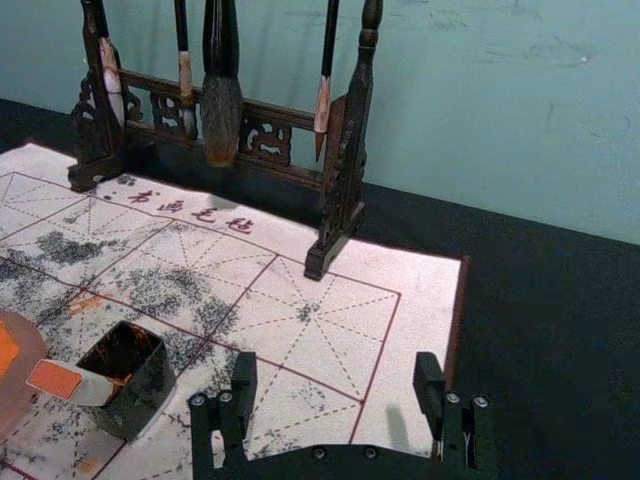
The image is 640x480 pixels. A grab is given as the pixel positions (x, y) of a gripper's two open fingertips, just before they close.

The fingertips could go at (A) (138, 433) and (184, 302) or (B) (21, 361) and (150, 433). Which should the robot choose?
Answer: B

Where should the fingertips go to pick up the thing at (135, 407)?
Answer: [[22, 473], [170, 308]]

